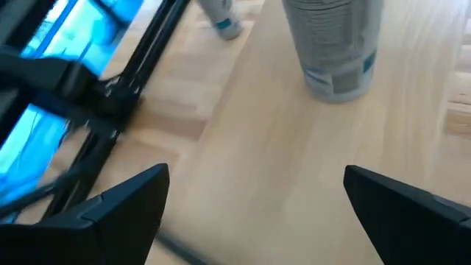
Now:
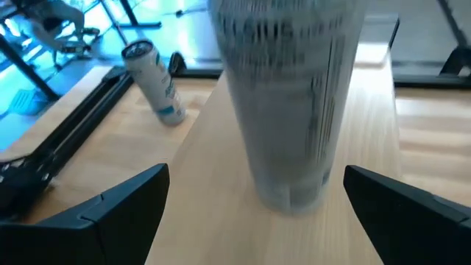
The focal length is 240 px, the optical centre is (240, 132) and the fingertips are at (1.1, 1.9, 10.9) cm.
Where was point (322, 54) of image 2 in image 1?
out of view
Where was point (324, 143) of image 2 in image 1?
[360, 27]
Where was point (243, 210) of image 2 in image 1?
[293, 101]
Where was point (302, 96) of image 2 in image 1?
out of view
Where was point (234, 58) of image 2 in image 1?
out of view
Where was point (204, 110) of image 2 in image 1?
[259, 20]
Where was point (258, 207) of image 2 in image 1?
[307, 98]
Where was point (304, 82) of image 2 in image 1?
out of view
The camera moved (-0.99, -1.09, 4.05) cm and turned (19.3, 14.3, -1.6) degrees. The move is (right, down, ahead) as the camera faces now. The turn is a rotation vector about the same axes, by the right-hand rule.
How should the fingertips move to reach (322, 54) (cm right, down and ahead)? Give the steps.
In image 1: out of view, so can't triangulate
Depth by eye ≈ 8.9 cm
Right of the camera = (x - centre x) × depth / focal length = (322 - 240) × 8.9 / 240 = 3.0 cm
Down from the camera = (y - centre y) × depth / focal length = (54 - 132) × 8.9 / 240 = -2.9 cm
From the fingertips = (right, down, depth) - fingertips = (3.0, -2.9, 8.9) - (1.1, 1.9, 10.9) = (1.9, -4.8, -2.0) cm
Would the fingertips close on that exact spot? no
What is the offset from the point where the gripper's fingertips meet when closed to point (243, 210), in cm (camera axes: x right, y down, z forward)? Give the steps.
In image 1: (293, 101)
Lens distortion: small
With the camera's turn undone = (293, 101) rotated by (-19.3, -14.3, 1.6) degrees = (232, 184)
Disparity in y = 184 - 210 = -26 px
Pixels from centre = 184 - 132 = 52 px
Depth = (focal length × move down - pixels from centre × move ahead) / disparity = (240 × (-1.09) - 52 × 4.05) / (-26) = (-261.6 - 210.6) / (-26) = -472.2 / (-26) = 18.2 cm
Right of the camera = (x - centre x) × depth / focal length = (243 - 240) × 18.2 / 240 = 0.2 cm
Down from the camera = (y - centre y) × depth / focal length = (210 - 132) × 18.2 / 240 = 5.9 cm
From the fingertips = (right, down, depth) - fingertips = (0.2, 5.9, 18.2) - (1.1, 1.9, 10.9) = (-0.9, 4.0, 7.3) cm
Would the fingertips close on that exact spot? no
